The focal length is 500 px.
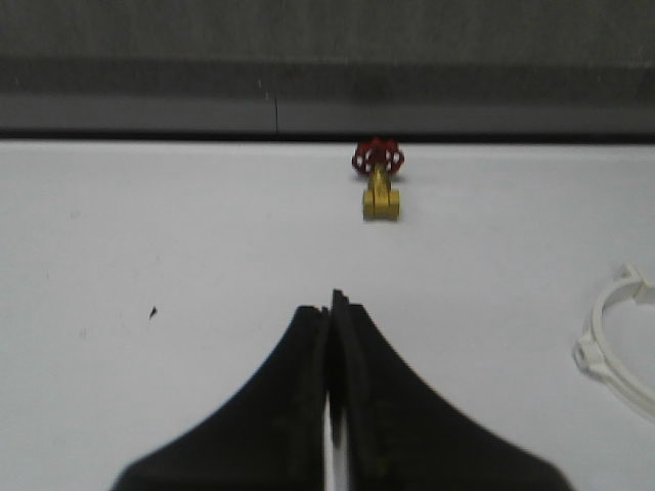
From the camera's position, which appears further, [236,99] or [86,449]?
[236,99]

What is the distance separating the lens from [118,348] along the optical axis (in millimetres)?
371

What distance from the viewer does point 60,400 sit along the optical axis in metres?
0.34

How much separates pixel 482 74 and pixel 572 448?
1.140ft

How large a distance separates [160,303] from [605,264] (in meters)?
0.37

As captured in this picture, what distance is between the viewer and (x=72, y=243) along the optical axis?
45.1 cm

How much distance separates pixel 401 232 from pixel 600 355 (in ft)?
0.60

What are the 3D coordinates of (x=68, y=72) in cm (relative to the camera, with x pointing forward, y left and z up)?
(51.6, 26.5, 15.4)

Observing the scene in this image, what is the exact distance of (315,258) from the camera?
0.44m

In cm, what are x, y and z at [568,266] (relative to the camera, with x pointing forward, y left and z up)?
(43.1, -20.5, -3.7)

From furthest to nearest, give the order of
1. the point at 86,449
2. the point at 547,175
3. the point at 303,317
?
the point at 547,175 → the point at 86,449 → the point at 303,317

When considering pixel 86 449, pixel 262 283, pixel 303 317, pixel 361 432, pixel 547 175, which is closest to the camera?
pixel 361 432

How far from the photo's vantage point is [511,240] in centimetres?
45.4

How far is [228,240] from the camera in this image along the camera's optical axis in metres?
0.46

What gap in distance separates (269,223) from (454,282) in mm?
176

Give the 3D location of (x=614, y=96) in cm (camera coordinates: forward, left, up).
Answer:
(52.6, -29.8, 13.1)

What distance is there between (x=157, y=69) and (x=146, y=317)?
0.859ft

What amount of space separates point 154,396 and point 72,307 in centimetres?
11.2

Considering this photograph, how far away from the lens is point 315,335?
0.10 m

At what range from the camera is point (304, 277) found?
1.386 feet

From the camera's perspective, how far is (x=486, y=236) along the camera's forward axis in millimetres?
457

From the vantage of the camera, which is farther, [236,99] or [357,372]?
[236,99]
